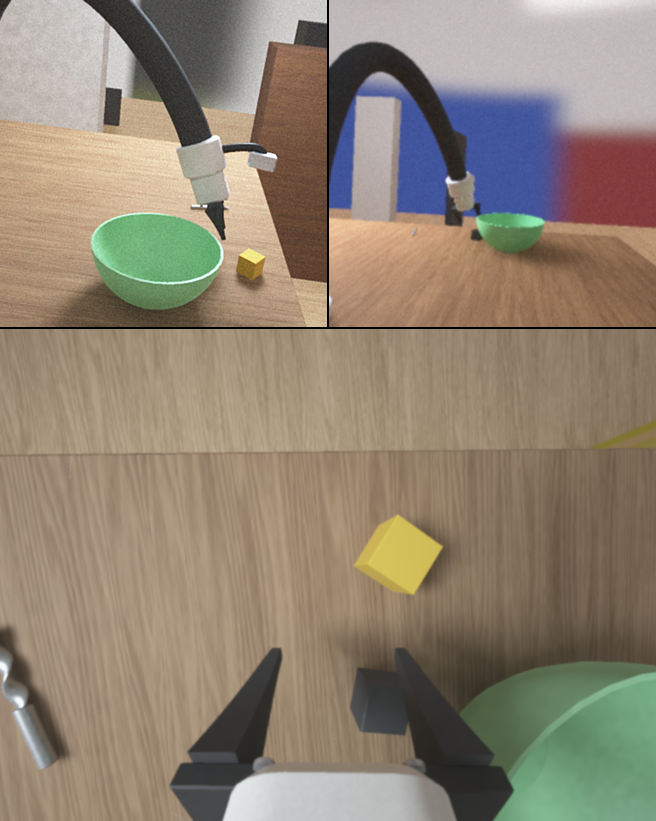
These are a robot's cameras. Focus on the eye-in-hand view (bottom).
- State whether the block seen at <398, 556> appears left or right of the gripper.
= right
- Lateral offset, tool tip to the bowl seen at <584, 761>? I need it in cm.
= right by 17.9
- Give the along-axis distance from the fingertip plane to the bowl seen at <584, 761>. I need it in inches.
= 0.4
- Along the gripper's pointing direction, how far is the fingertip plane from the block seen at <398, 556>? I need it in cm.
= 3.2
